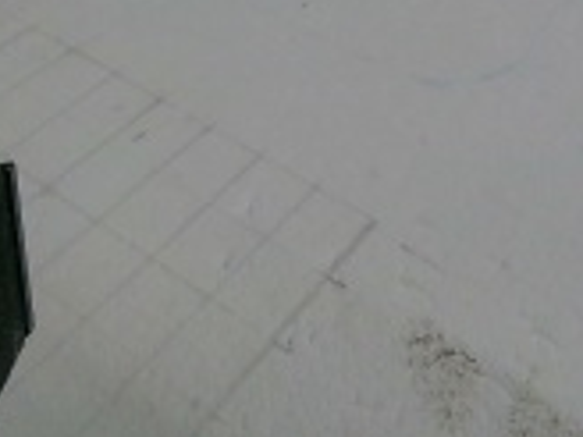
The distance from the camera to the spot at pixel <101, 19> comes out to 262 mm.
Relative to the camera, the spot at pixel <23, 403> sits at a depth of 171 mm.
The spot at pixel <69, 424> has a depth from the camera of 169 mm.
As the crow flies, the spot at pixel <101, 19> to the spot at pixel <435, 179> is 127 mm.
The Euclidean distance from the spot at pixel <570, 79> to the spot at pixel <463, 261> measures 92 mm.
The spot at pixel <435, 179> lies at roughly 227 mm from the camera.
The range from the camera to the spot at pixel <570, 79> is 261 mm.
Looking at the spot at pixel <463, 261> and the spot at pixel <133, 378>, the one further back is the spot at pixel <463, 261>.
